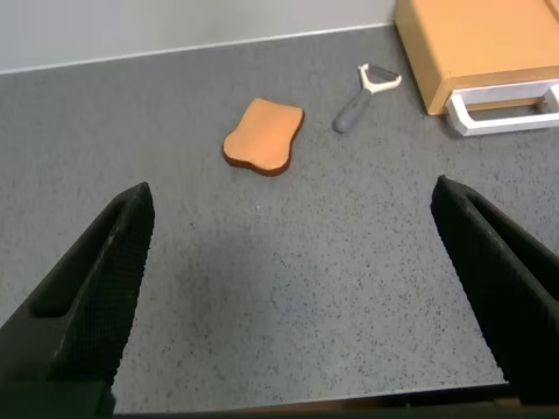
If the camera pans steadily, which direction, right or left, makes the peeler drop out of view soonest?
[A] left
[B] right
[A] left
Hit the peeler sideways toward the nearest side edge of the frame. Which way is that, left or right?
[A] right
[B] left
[A] right
